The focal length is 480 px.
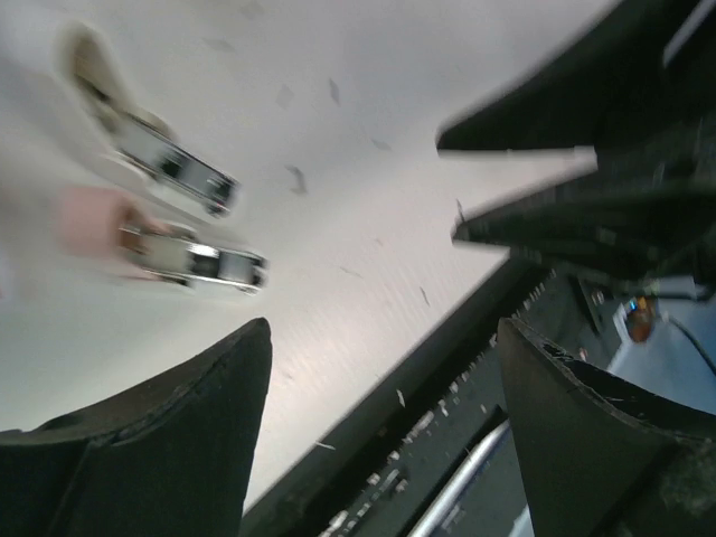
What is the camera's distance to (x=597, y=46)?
0.172 m

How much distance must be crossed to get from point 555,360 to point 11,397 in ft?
0.627

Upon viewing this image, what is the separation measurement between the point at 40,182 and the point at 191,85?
7.9cm

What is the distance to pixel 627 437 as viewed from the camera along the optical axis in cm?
6.6

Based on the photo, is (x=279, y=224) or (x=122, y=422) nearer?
(x=122, y=422)

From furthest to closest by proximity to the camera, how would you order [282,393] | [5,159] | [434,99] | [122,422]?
[434,99] → [282,393] → [5,159] → [122,422]

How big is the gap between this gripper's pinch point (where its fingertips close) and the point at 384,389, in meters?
0.147

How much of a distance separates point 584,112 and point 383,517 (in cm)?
23.6

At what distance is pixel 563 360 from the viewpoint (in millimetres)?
102

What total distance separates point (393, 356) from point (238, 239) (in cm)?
11.5

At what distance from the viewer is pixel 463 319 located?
0.331m

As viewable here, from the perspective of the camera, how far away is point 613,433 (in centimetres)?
7.0

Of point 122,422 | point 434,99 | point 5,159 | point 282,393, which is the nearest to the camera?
point 122,422

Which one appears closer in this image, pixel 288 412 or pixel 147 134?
pixel 147 134

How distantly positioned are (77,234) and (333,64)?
166mm

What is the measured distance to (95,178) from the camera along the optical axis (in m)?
0.207

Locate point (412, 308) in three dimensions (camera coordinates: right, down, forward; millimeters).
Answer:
(35, 25, 303)

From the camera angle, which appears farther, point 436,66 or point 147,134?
point 436,66

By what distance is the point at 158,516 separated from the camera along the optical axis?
0.077 metres

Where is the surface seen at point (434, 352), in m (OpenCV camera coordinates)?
(0.050, 0.055, 0.313)

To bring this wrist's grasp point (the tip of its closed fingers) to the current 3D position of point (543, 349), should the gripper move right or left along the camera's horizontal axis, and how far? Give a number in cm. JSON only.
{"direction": "right", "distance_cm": 3.5}

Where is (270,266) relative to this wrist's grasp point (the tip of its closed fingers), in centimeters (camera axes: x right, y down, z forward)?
(-5.2, -1.9, 10.0)

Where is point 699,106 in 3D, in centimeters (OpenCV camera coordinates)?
(12.0, -5.7, 16.0)

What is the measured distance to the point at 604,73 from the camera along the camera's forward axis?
7.05 inches

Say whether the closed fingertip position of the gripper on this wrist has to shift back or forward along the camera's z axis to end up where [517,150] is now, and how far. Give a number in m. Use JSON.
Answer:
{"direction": "forward", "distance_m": 0.064}

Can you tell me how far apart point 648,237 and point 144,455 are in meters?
0.182

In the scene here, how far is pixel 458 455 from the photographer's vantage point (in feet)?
1.024
